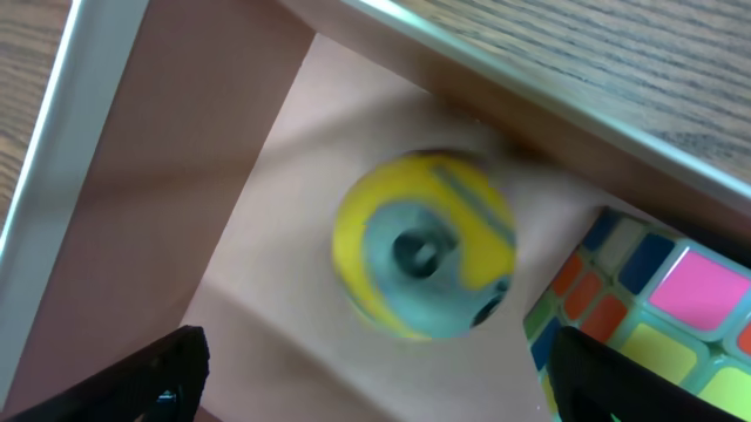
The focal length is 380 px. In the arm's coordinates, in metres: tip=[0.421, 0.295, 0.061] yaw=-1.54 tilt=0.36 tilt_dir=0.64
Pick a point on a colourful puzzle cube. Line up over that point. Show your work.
Colourful puzzle cube: at (640, 311)
Spot straight below the gripper: (386, 315)
Gap right in the image ≈ 0.061 m
Gap up in the image ≈ 0.012 m
Image right, in the arm's axes = (cos(yaw), sin(yaw)) = (cos(-1.54), sin(-1.54)) = (0.031, -1.000)
Image up, in the arm's axes = (-sin(yaw), cos(yaw)) = (1.000, 0.031)
Move = gap right × image right + gap up × image up = 0.061 × (0.031, -1.000) + 0.012 × (1.000, 0.031) = (0.014, -0.061) m
Goal = tip + move = (0.421, 0.295) + (0.014, -0.061) = (0.435, 0.234) m
Distance to move = √(0.014² + (-0.061)²) = 0.063 m
Already lined up (within 0.02 m)? 0.063 ≥ 0.02, so no
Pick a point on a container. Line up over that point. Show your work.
Container: at (264, 211)
Spot straight below the gripper: (386, 315)
Gap right in the image ≈ -0.065 m
Gap up in the image ≈ 0.023 m
Image right, in the arm's axes = (cos(yaw), sin(yaw)) = (cos(-1.54), sin(-1.54)) = (0.031, -1.000)
Image up, in the arm's axes = (-sin(yaw), cos(yaw)) = (1.000, 0.031)
Move = gap right × image right + gap up × image up = -0.065 × (0.031, -1.000) + 0.023 × (1.000, 0.031) = (0.021, 0.066) m
Goal = tip + move = (0.421, 0.295) + (0.021, 0.066) = (0.442, 0.361) m
Distance to move = √(0.021² + 0.066²) = 0.069 m
Already lined up (within 0.02 m)? 0.069 ≥ 0.02, so no
